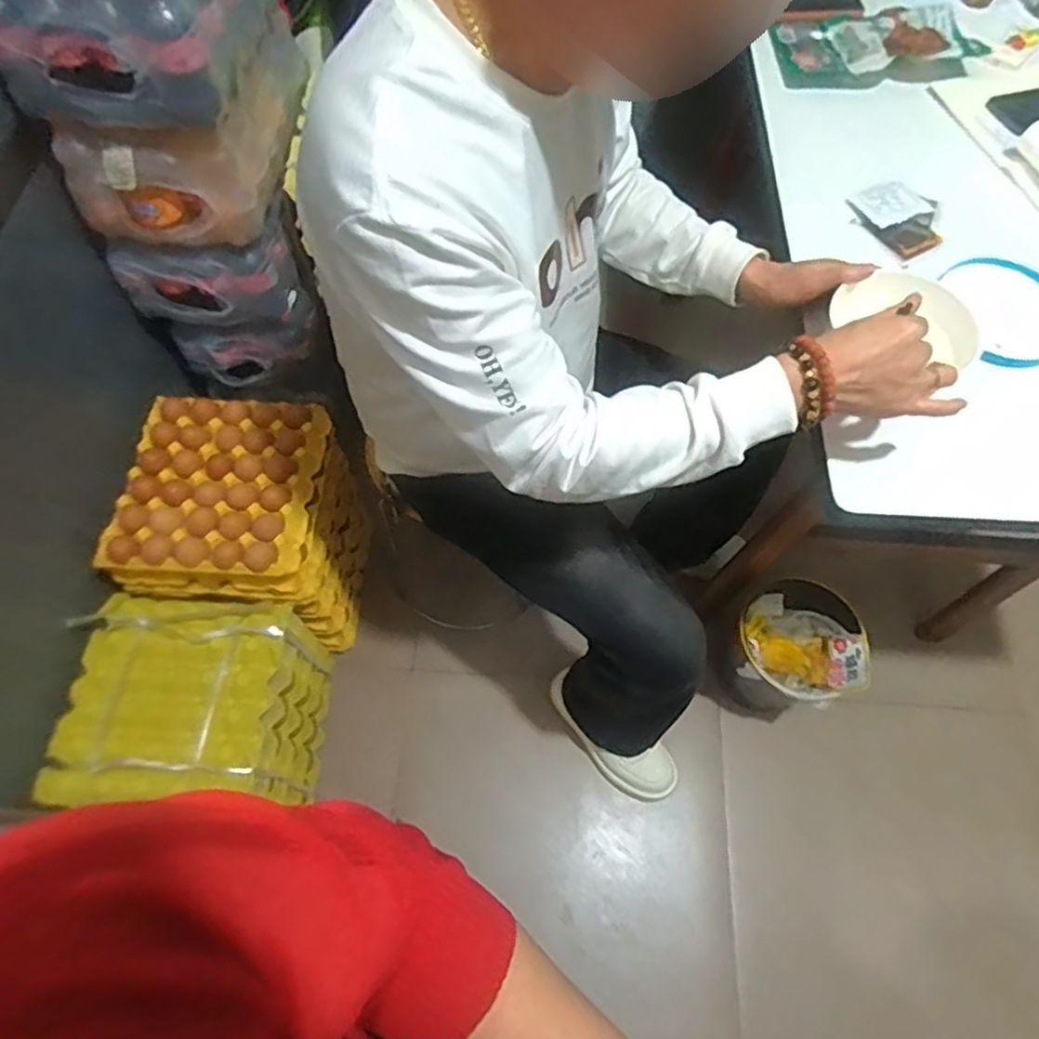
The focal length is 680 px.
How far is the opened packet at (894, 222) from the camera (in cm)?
82.8
